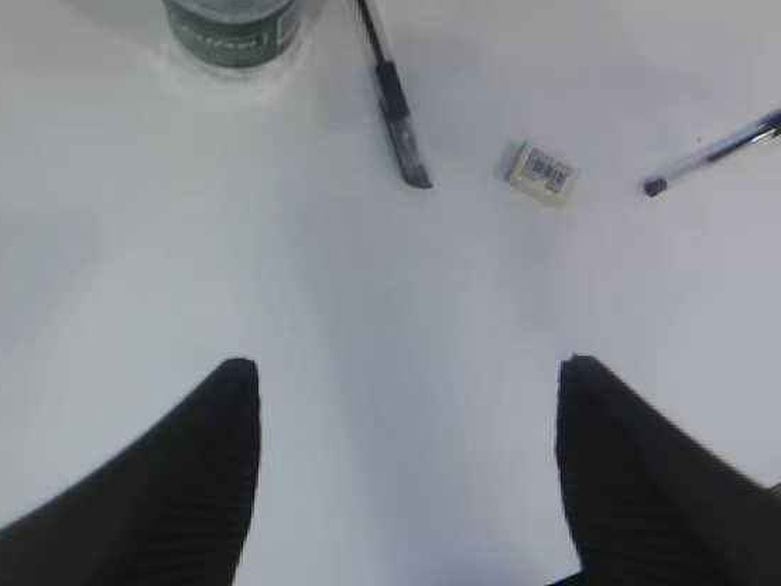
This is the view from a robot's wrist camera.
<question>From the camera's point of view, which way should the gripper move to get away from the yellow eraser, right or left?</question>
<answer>left</answer>
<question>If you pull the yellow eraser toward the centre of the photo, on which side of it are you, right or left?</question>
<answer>left</answer>
